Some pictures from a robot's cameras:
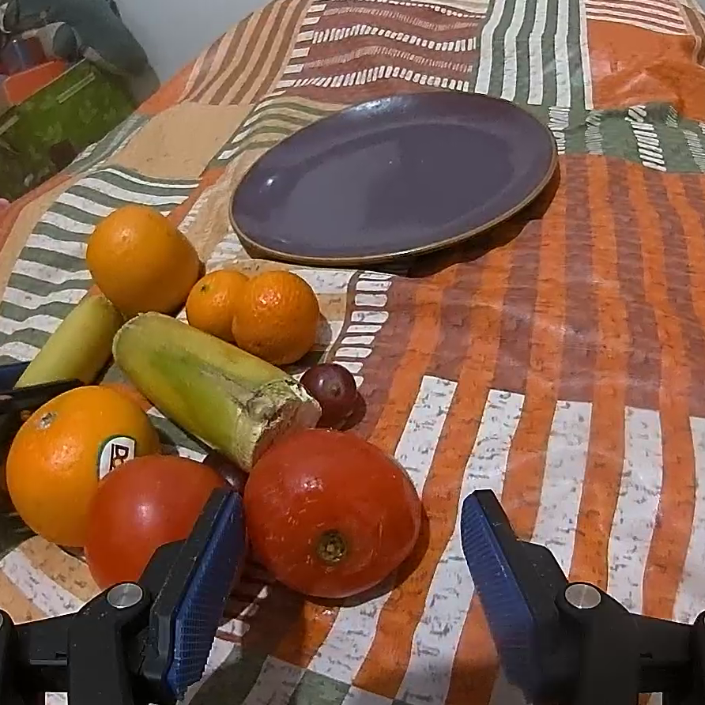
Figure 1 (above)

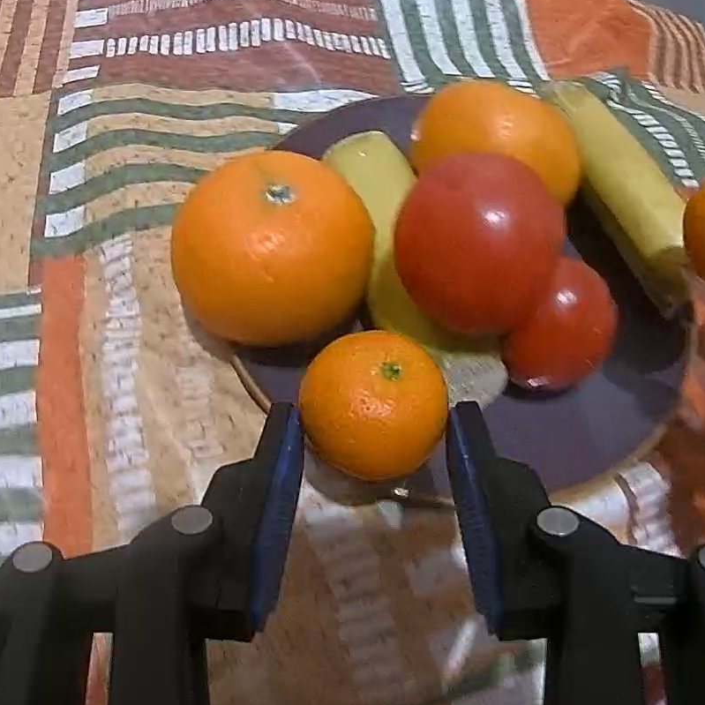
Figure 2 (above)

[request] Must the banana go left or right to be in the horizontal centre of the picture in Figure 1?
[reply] right
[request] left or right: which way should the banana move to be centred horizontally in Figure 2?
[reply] left
